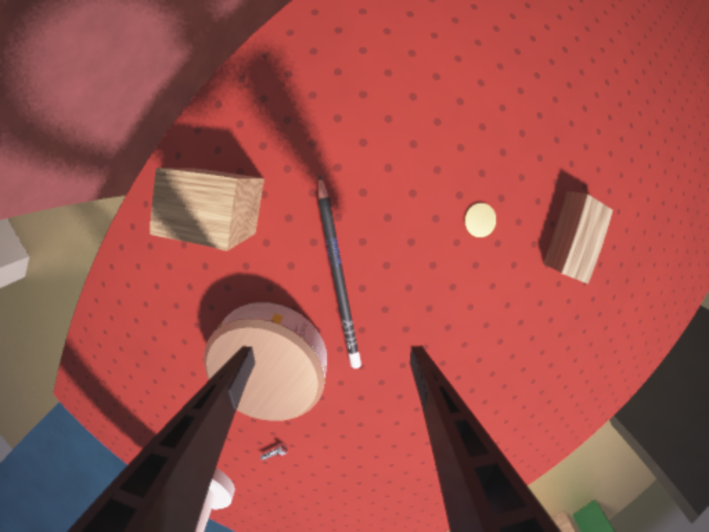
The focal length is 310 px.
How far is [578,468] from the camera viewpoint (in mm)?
1281

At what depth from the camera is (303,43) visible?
0.526ft

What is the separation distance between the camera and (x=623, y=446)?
128.0 centimetres

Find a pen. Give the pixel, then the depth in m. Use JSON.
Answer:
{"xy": [338, 273], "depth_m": 0.195}

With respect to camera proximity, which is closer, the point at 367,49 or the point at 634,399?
the point at 367,49

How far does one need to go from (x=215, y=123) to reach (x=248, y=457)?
0.983 ft

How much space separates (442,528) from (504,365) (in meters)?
0.301

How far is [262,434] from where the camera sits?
245 millimetres

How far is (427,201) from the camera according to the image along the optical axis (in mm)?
191

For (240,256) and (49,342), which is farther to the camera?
(49,342)

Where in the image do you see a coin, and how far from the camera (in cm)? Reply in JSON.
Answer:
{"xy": [479, 219], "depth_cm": 19.2}

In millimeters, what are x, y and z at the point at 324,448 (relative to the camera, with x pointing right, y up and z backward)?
(-28, -169, -250)

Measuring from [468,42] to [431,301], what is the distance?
185 mm

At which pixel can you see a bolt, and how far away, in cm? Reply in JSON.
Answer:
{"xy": [279, 448], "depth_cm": 23.8}

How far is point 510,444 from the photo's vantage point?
25.9 centimetres

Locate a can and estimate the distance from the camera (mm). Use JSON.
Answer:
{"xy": [277, 358], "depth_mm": 181}

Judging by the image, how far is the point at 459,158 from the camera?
7.21 inches

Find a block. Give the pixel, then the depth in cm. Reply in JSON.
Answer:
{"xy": [205, 207], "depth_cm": 14.0}

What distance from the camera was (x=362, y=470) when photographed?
260mm

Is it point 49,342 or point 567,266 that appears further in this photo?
point 49,342

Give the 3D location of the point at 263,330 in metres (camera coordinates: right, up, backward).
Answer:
(-0.054, -0.039, -0.175)

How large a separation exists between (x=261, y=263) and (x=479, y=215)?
0.494 feet
